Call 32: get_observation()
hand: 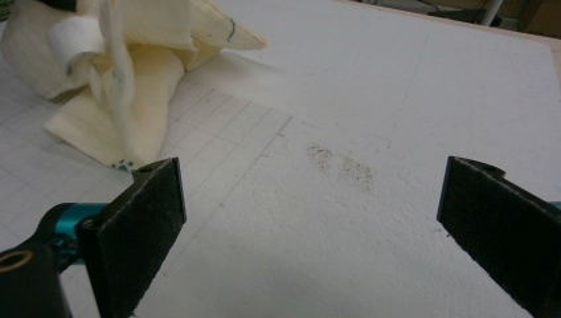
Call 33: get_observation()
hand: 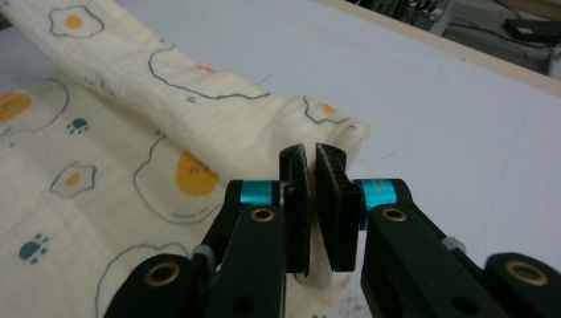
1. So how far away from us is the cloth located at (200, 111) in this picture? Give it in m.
Somewhere near 0.129 meters.
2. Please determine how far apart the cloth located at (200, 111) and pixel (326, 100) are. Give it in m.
My estimate is 0.150 meters.
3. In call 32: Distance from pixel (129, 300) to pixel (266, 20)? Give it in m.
The distance is about 0.359 meters.
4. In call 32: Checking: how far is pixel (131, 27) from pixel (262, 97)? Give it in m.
0.109 meters or so.
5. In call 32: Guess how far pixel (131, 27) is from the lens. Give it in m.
0.202 meters.
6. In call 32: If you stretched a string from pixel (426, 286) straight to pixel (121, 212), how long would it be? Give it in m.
Just about 0.142 meters.
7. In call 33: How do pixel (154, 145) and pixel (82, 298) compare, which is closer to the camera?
pixel (82, 298)
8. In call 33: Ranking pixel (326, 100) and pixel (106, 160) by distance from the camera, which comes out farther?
That would be pixel (326, 100).
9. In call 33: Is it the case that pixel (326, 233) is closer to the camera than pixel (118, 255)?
Yes
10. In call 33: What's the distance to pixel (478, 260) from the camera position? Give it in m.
It's 0.171 meters away.
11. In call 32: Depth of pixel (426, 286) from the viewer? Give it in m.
It's about 0.141 meters away.
